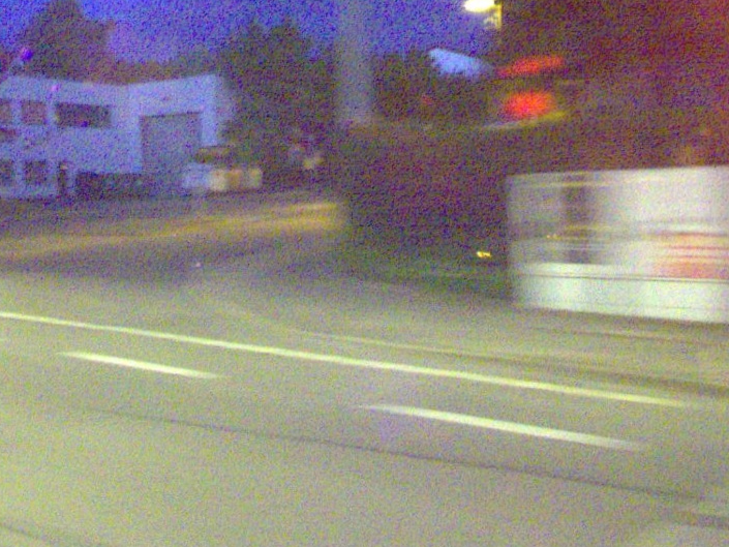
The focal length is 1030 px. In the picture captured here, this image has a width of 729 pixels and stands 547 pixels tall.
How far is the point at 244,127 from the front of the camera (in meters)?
57.3

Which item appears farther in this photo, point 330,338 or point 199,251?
point 199,251

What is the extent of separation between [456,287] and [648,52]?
1506cm

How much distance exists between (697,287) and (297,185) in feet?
170

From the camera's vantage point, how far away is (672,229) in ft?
35.9

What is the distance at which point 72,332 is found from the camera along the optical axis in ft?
36.0

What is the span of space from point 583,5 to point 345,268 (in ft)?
33.7

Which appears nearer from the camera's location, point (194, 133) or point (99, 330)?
point (99, 330)

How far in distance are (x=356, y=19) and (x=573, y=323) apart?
6922 millimetres

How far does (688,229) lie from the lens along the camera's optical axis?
10831 millimetres

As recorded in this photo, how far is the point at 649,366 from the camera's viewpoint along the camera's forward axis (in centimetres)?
867

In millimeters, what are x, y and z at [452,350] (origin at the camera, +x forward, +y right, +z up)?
(9663, 733, -646)

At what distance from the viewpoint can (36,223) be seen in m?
35.3

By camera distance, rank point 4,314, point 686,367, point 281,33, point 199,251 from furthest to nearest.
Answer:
point 281,33, point 199,251, point 4,314, point 686,367

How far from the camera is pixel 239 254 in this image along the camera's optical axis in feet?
69.9

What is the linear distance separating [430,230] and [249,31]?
45.0m

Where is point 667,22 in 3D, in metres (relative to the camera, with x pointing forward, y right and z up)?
(26.71, 7.12, 5.95)

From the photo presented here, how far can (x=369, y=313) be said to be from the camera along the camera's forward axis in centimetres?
1194

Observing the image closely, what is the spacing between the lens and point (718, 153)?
11032 millimetres

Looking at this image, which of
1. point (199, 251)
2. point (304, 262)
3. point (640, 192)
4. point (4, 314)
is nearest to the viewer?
point (640, 192)

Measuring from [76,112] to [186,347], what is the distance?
4851 cm

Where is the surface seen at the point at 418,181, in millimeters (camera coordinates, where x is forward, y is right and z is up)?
(13921, 657, 1180)

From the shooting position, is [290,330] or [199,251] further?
[199,251]
